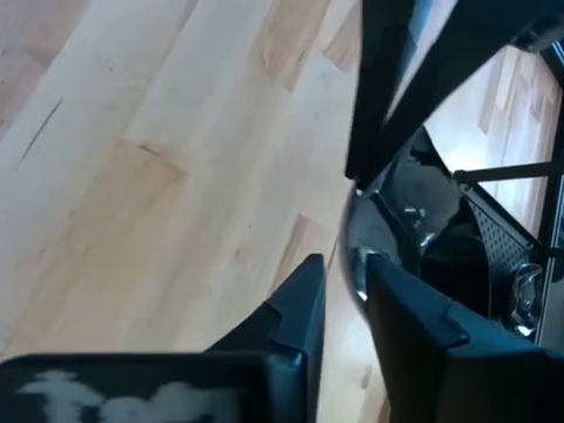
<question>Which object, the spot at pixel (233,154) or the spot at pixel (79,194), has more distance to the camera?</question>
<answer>the spot at pixel (233,154)</answer>
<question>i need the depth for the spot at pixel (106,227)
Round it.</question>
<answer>roughly 22 cm</answer>
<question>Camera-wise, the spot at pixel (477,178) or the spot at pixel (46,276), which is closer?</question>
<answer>the spot at pixel (46,276)</answer>
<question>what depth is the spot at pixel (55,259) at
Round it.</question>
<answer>roughly 21 cm</answer>
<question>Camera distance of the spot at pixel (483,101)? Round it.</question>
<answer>roughly 45 cm</answer>
